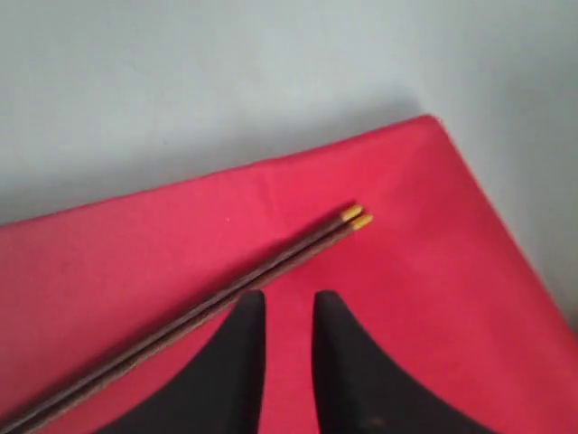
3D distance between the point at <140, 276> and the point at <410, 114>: 22 centimetres
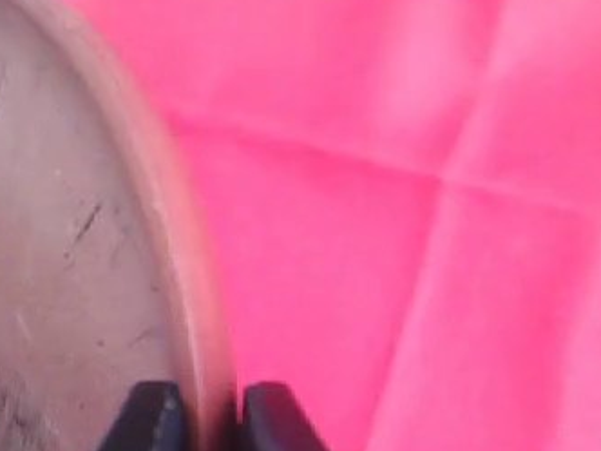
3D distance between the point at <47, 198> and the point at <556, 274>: 13 centimetres
